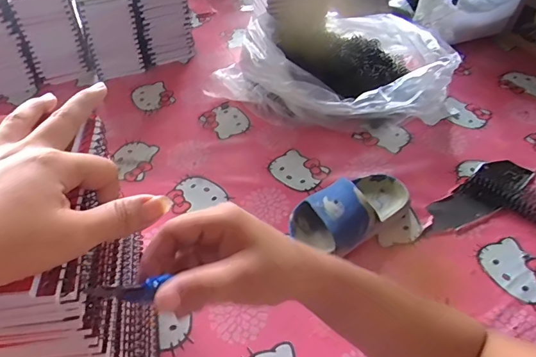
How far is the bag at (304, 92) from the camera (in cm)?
70.0
